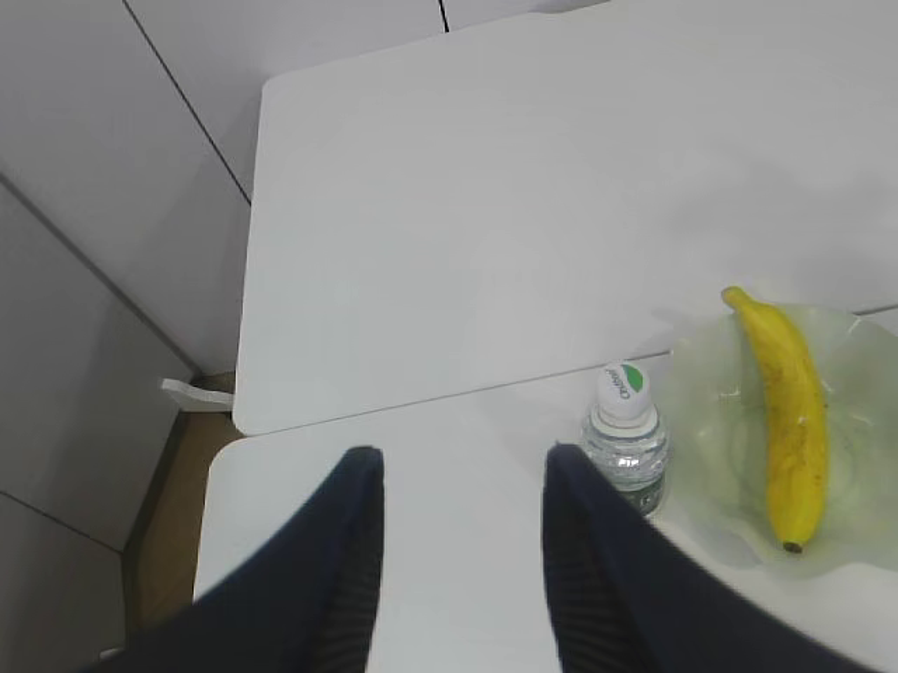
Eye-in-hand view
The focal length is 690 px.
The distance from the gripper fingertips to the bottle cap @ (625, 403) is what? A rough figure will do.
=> 12 inches
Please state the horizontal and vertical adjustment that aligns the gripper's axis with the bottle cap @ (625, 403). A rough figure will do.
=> right by 4 inches, down by 5 inches
